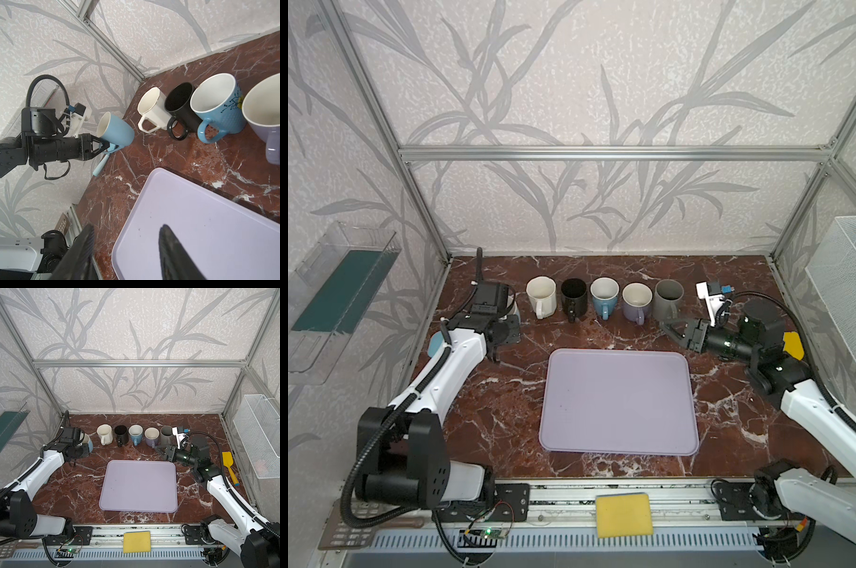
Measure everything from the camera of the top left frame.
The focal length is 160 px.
Input: Tell me the along-axis distance from the gripper's tips to the light blue mug at (116, 132).
Output: 367 mm
Input: For alignment with the light blue mug at (116, 132), is a left correction of the hand required? Reply YES or NO.
Output: YES
